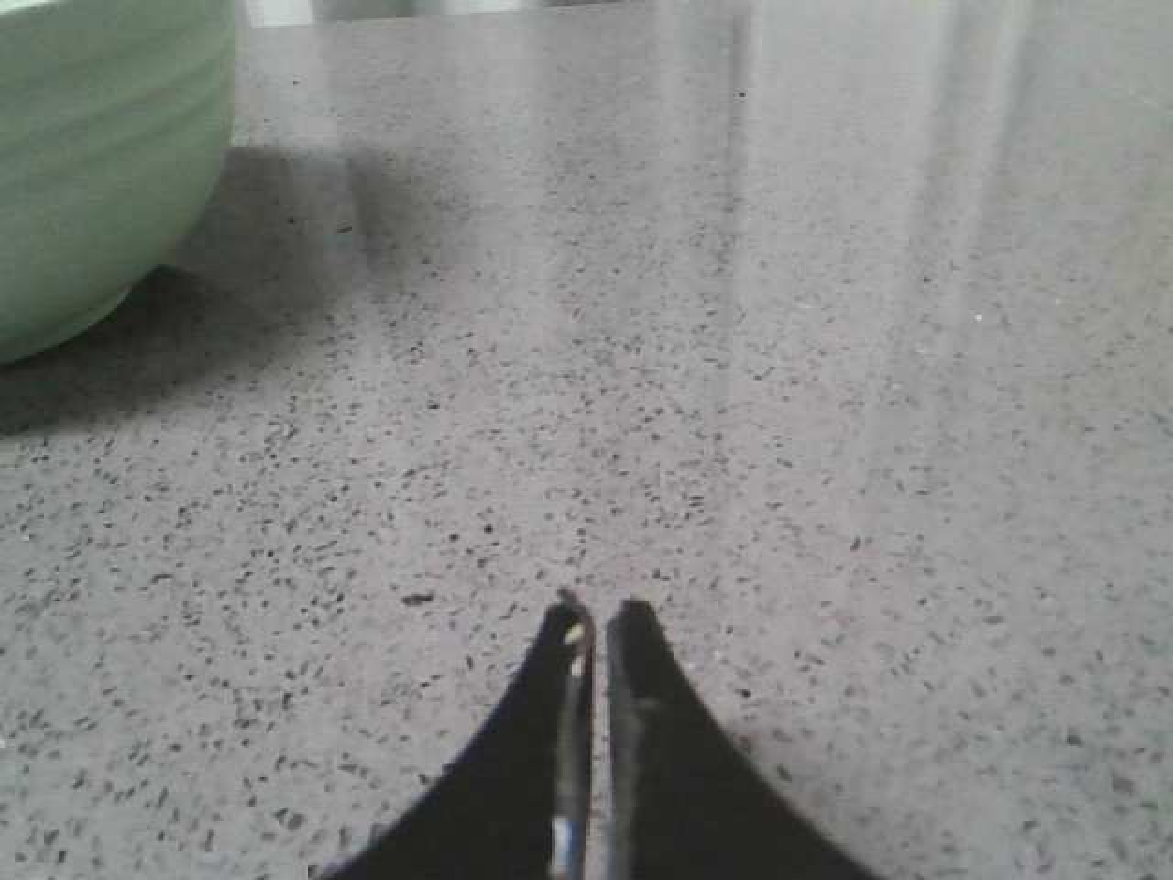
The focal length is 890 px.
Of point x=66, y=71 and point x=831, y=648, point x=66, y=71 is higher.
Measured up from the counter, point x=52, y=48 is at 3.4 inches.
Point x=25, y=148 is 2.7 inches above the counter.
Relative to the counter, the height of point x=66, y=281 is 1.2 inches.
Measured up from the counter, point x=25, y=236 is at 1.9 inches.
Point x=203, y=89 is 2.6 inches above the counter.
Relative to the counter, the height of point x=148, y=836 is 0.0 inches.
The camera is 5.2 inches above the counter.
